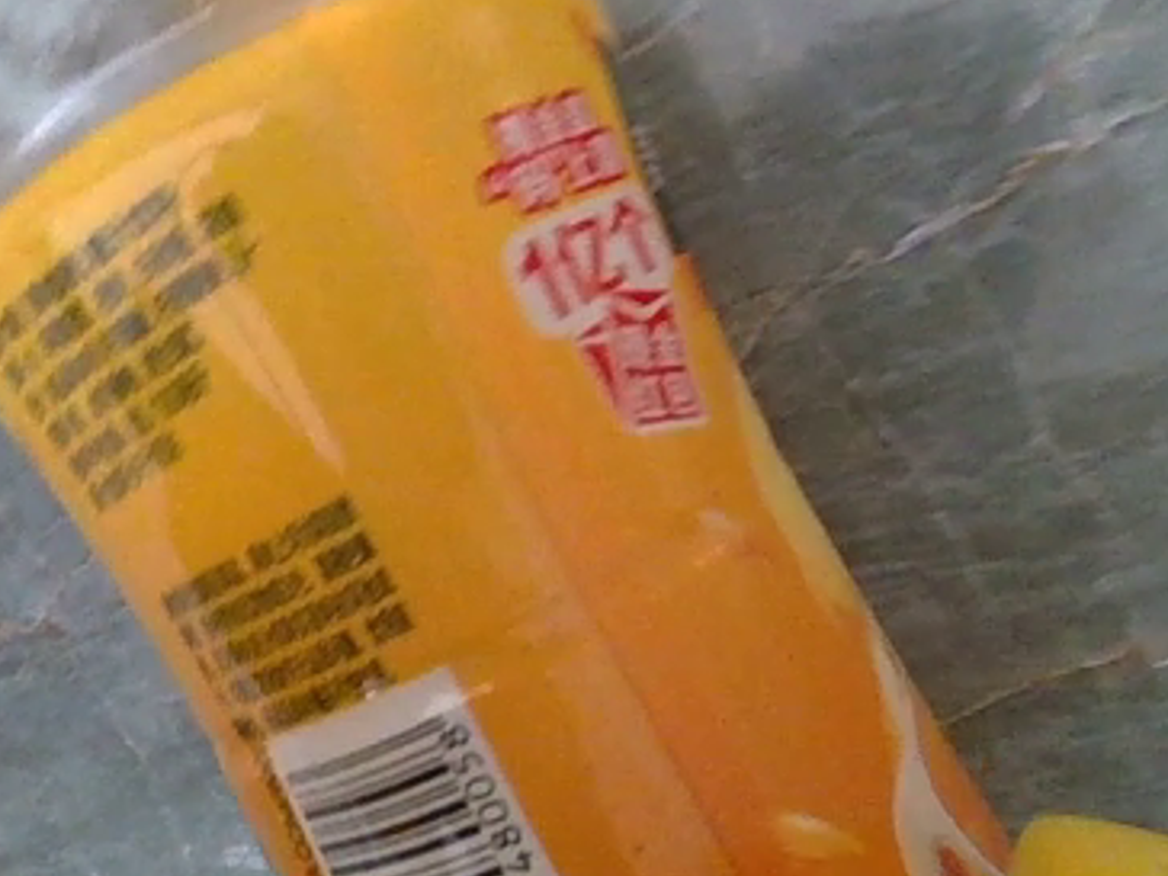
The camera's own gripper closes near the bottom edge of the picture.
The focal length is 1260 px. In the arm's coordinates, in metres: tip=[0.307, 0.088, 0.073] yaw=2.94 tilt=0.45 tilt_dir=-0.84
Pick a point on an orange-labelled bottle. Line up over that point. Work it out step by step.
Orange-labelled bottle: pixel (450, 604)
Where the gripper would land: (441, 862)
Gap right in the image: about 0.001 m
Gap up in the image: about 0.021 m
Image right, in the arm's axes = (cos(yaw), sin(yaw)) = (cos(2.94), sin(2.94)) = (-0.980, 0.200)
Image up, in the arm's axes = (-sin(yaw), cos(yaw)) = (-0.200, -0.980)
Move = gap right * image right + gap up * image up = 0.001 * (-0.980, 0.200) + 0.021 * (-0.200, -0.980) = (-0.005, -0.020) m
Goal = tip + move = (0.307, 0.088) + (-0.005, -0.020) = (0.302, 0.068) m
Length of the move = sqrt((-0.005)^2 + (-0.020)^2) = 0.021 m
Lined up before moving (within 0.02 m)? 0.021 >= 0.02, so no
